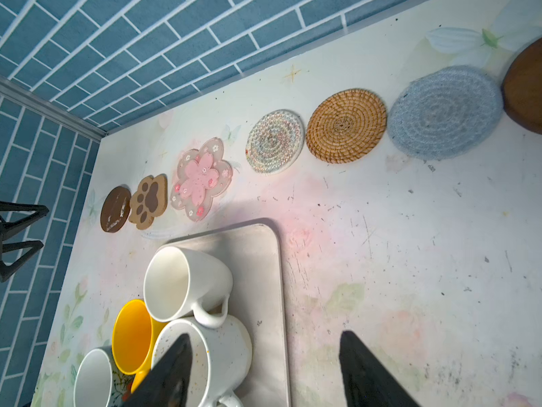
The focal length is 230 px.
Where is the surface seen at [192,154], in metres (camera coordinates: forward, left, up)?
(0.478, 0.164, 0.094)

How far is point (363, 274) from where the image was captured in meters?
0.272

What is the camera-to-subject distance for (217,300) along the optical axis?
302 millimetres

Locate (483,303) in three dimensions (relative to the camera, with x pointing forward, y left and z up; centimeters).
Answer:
(22.0, -19.9, -8.8)

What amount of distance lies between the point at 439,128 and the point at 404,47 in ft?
0.431

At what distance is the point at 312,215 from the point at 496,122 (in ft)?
0.700

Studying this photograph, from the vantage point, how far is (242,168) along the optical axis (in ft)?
1.338

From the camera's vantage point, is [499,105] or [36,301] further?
[36,301]

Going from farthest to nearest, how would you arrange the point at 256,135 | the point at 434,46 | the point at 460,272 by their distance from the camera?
the point at 256,135 → the point at 434,46 → the point at 460,272

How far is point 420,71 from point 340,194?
0.589 feet

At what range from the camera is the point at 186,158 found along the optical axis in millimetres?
485

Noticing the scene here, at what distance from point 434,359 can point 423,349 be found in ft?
0.034

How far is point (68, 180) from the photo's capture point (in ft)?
2.216

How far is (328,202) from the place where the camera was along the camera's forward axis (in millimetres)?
316

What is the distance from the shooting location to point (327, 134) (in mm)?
342

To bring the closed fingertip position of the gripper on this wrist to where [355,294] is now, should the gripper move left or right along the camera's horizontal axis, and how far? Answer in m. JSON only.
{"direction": "right", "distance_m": 0.103}

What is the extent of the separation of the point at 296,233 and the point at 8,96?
801 millimetres

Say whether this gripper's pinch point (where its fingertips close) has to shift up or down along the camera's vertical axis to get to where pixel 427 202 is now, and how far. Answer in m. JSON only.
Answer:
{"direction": "up", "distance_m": 0.055}

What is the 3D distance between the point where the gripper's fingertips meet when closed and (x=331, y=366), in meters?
0.218

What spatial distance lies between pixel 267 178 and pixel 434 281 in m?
0.247

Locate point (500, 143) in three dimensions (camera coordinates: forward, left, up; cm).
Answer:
(25.0, -23.8, 5.8)

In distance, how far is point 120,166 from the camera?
0.615m

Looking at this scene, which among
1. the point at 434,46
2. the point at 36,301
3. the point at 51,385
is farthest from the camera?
the point at 36,301

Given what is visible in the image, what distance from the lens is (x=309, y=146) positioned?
1.149ft

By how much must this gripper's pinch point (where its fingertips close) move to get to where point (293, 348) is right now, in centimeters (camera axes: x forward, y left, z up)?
(18.9, -3.3, -11.6)

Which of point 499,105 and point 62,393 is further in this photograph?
point 62,393

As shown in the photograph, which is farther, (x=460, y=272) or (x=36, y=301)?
(x=36, y=301)
